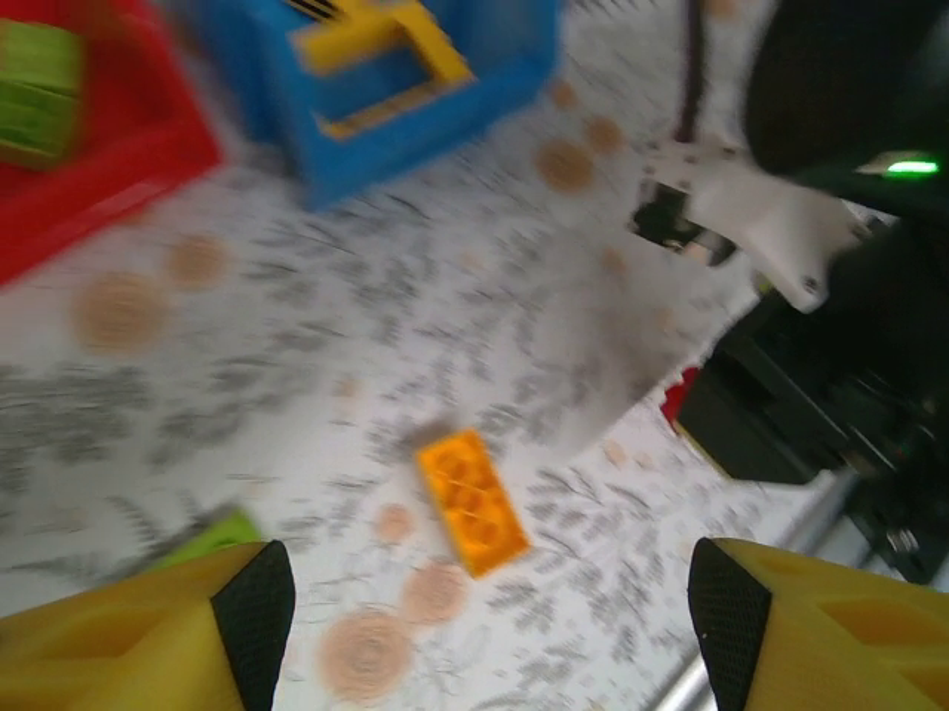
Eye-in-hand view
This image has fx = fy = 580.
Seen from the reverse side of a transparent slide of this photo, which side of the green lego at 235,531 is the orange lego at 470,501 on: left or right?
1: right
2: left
2
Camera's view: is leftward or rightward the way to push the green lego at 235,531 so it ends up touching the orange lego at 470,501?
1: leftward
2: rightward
2
